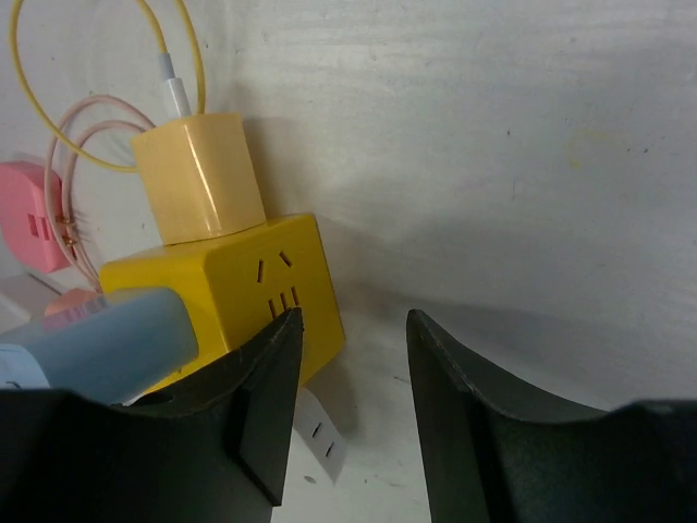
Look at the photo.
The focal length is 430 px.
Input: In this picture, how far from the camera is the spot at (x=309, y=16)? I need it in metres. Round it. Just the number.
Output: 0.14
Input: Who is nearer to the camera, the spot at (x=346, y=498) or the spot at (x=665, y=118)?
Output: spot at (x=665, y=118)
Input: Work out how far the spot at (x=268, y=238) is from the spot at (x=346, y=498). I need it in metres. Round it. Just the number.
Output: 0.15
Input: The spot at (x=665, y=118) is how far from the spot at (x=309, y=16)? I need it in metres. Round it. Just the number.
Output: 0.11
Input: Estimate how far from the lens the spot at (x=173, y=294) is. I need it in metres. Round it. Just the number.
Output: 0.14
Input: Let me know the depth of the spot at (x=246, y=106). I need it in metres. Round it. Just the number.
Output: 0.17
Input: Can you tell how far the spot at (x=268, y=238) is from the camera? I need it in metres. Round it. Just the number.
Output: 0.15
